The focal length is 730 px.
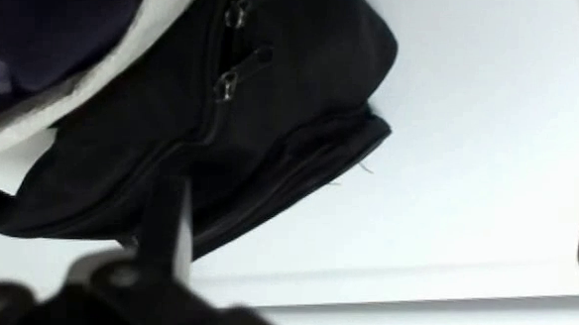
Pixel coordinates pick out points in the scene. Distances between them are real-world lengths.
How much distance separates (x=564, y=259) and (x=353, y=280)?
0.149m

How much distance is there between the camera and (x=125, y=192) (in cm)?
38.5

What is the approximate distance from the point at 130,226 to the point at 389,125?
0.543 ft

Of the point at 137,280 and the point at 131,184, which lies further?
the point at 131,184

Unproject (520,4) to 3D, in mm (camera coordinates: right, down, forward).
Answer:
(122, -85, 392)

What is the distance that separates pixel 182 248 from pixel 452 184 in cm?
36.1

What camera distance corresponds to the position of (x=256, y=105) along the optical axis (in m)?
0.343

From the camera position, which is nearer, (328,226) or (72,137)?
(72,137)

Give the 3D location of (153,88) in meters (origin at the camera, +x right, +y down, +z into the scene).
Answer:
(-0.060, -0.033, 0.316)

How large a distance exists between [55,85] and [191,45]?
0.061 metres

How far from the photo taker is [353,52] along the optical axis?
352mm

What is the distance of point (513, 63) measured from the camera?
41.3 centimetres

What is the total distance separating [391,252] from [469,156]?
102 millimetres

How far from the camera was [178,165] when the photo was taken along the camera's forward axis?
378mm

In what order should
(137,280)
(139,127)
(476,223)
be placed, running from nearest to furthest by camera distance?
(137,280) < (139,127) < (476,223)

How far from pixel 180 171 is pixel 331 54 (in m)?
0.105

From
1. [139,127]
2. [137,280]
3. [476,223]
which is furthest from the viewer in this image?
[476,223]

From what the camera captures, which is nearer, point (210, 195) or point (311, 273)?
point (210, 195)

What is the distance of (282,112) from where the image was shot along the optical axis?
35.9cm

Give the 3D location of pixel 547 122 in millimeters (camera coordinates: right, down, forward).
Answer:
(148, -24, 428)

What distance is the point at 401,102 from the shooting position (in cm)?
44.9

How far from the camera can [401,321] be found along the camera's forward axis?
56.1 cm

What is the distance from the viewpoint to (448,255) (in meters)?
0.508
